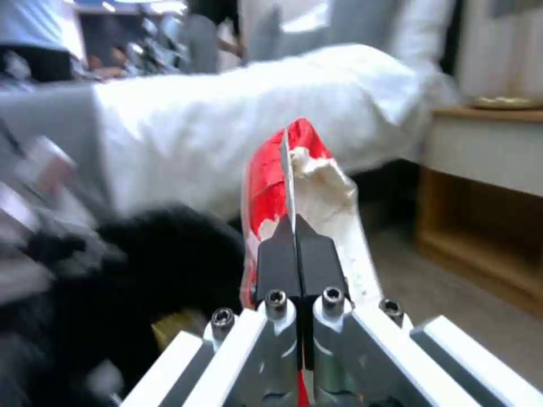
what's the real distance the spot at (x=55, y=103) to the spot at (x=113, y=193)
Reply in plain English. I'd say 0.165 m.
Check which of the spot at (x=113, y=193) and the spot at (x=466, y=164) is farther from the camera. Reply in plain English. The spot at (x=466, y=164).
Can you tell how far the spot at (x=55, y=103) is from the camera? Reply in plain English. Approximately 0.540 m.
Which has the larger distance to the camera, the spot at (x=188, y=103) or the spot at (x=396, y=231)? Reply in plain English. My answer is the spot at (x=396, y=231).
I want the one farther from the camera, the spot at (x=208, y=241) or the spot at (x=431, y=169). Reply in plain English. That's the spot at (x=431, y=169).
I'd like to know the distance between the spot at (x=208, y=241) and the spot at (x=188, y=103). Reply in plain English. Just about 0.345 m.
